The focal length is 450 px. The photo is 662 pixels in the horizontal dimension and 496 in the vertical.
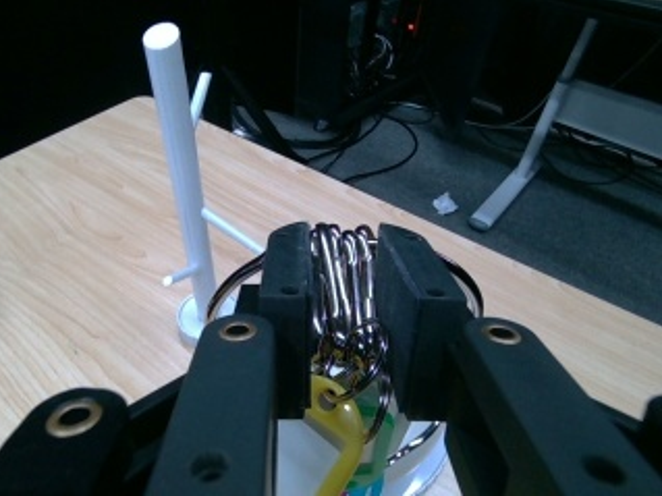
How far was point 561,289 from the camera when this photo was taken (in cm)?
47.2

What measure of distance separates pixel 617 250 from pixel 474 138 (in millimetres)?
691

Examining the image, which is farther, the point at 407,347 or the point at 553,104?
the point at 553,104

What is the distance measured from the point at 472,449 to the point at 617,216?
5.896 ft

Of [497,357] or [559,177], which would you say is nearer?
[497,357]

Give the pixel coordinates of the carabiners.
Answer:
(343, 270)

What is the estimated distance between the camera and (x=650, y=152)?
1.417 meters

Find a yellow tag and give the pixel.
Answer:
(331, 420)

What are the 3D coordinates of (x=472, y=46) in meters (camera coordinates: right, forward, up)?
(0.476, 1.549, 0.682)

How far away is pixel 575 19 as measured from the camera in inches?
64.85

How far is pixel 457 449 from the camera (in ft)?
0.246

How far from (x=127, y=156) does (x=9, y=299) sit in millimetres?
248

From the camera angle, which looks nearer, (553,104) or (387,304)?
(387,304)

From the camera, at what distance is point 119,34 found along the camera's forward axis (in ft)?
3.485

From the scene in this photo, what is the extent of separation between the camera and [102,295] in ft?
1.402

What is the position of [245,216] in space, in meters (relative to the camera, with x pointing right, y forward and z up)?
(-0.100, 0.522, 0.036)

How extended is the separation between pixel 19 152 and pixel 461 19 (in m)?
1.467

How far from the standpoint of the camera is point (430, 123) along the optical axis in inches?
76.60

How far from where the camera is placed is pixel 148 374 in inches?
14.72
